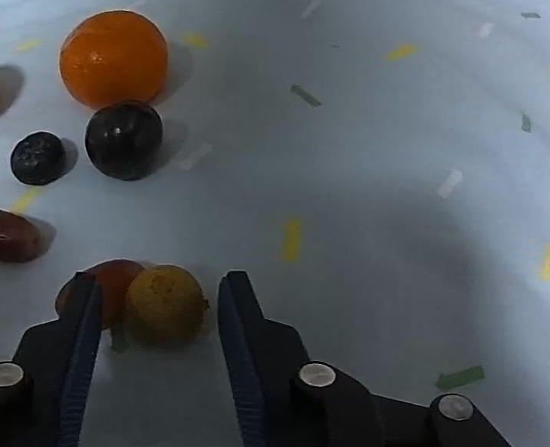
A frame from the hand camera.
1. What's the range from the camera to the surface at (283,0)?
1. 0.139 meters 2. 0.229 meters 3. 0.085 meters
2
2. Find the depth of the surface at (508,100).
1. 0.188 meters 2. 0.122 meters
1
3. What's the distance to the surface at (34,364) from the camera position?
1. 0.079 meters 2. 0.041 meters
1
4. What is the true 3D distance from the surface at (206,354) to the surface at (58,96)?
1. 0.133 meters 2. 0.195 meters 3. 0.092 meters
1
